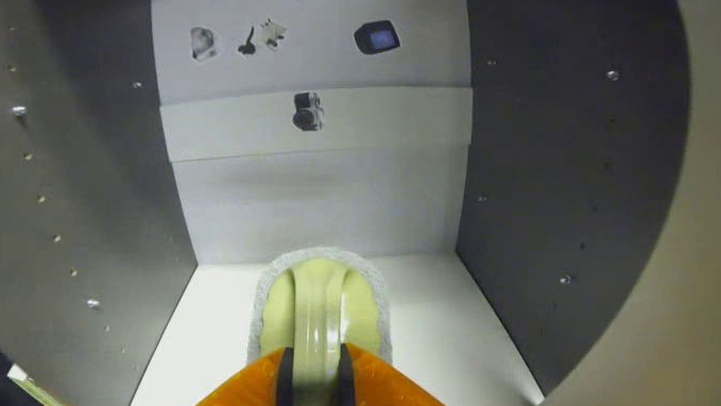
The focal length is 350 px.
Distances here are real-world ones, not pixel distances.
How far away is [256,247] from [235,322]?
0.126 metres

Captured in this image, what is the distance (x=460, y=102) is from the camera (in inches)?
14.51

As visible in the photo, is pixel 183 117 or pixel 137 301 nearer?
pixel 137 301

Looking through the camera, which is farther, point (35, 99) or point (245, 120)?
point (245, 120)

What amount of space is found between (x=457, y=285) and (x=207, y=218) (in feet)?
1.024

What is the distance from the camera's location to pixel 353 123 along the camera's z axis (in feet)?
1.214

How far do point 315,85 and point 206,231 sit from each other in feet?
0.791

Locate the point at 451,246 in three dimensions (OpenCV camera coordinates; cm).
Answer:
(12.4, 6.5, 45.4)

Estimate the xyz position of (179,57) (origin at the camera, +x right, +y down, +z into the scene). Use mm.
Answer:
(-192, -185, 313)

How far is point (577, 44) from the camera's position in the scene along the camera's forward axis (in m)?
0.178

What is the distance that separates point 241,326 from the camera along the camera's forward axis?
1.042 ft

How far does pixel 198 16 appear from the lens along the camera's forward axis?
29.5 centimetres

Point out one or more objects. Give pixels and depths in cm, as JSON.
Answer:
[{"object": "open cabinet", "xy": [563, 128], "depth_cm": 22.1}, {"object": "white cabinet floor", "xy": [456, 340], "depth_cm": 30.3}, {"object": "horizontal strip", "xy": [393, 119], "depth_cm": 37.2}, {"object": "back panel", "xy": [308, 202], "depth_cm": 40.4}]

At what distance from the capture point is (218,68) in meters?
0.326

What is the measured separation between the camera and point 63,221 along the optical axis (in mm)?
176

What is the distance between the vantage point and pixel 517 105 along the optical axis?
0.279 m

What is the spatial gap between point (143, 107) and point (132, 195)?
10.7 cm

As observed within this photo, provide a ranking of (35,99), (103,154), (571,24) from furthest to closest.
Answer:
1. (103,154)
2. (571,24)
3. (35,99)
